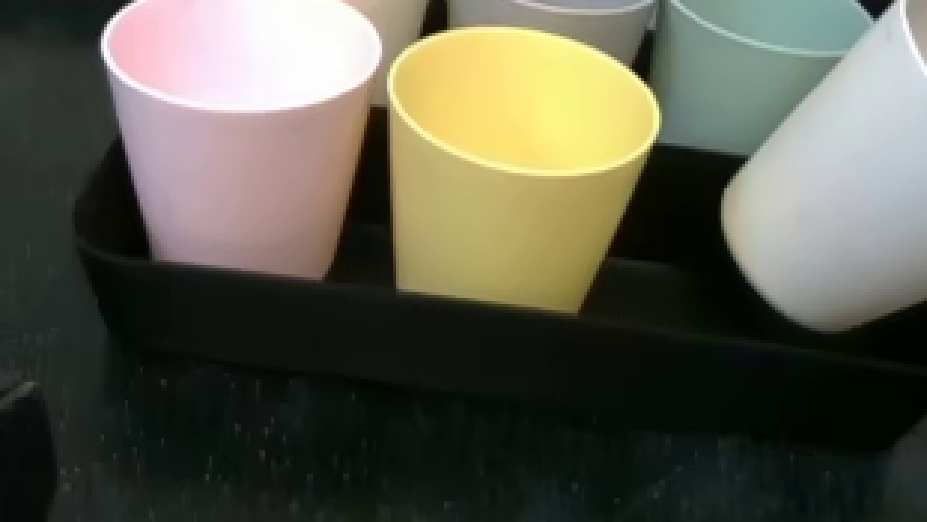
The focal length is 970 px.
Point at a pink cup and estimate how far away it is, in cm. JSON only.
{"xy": [242, 123], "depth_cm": 25.7}
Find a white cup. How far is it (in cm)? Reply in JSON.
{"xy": [907, 165], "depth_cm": 24.7}
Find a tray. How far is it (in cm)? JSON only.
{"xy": [511, 344], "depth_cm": 27.7}
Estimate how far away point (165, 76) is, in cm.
29.6
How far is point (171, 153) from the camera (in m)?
0.265
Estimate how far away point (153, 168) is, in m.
0.274
